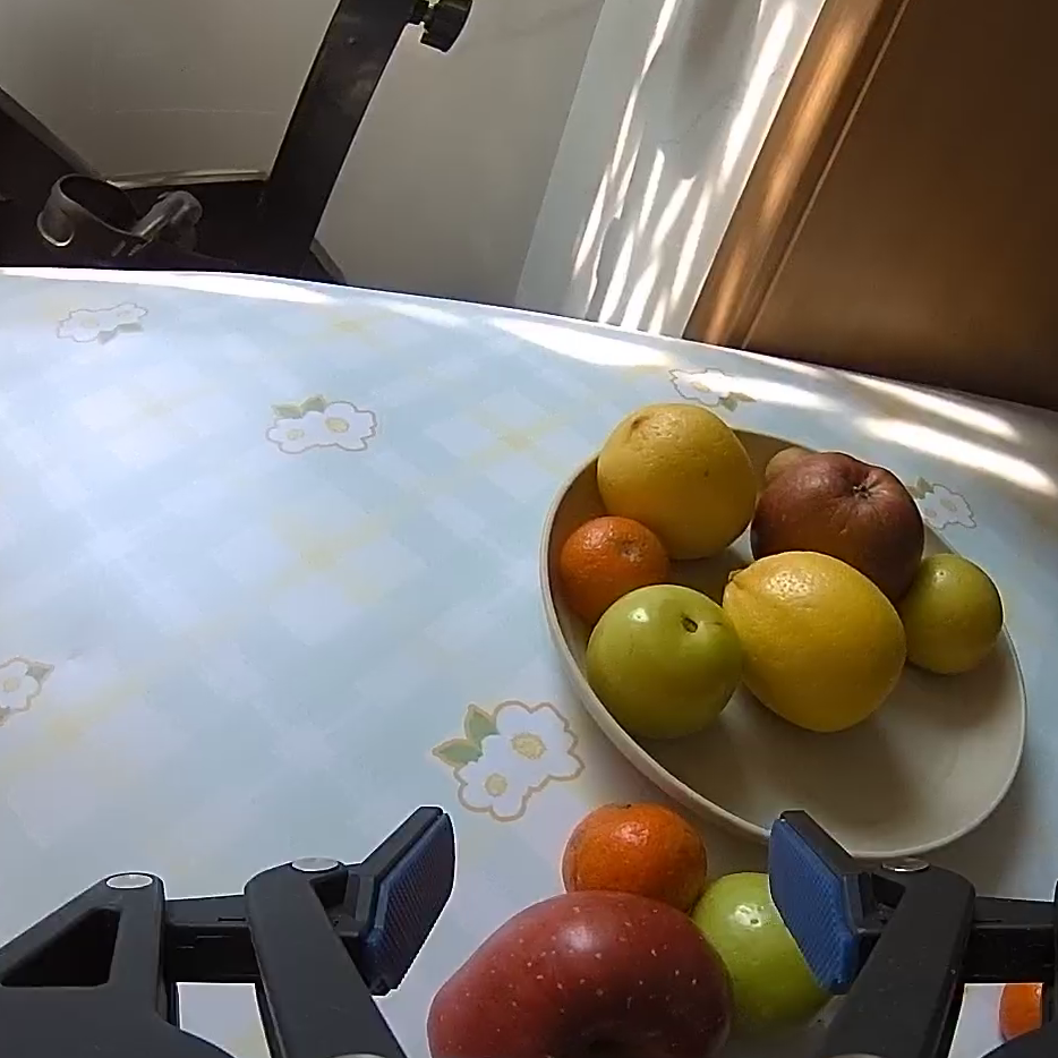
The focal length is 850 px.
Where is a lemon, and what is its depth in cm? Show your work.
Position in the image: (821, 633)
Edge pixels: (794, 552), (844, 727)
Size in the image = sqrt((844 - 794)^2 + (727 - 552)^2) = 182 px
Real size: about 5.9 cm
Depth = focal length * real size / size in the image = 850 * 5.9 / 182 = 27.6 cm
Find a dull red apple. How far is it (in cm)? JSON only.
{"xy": [588, 977], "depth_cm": 16.2}
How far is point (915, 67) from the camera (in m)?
0.36
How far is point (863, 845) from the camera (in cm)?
26.2
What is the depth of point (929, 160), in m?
0.41
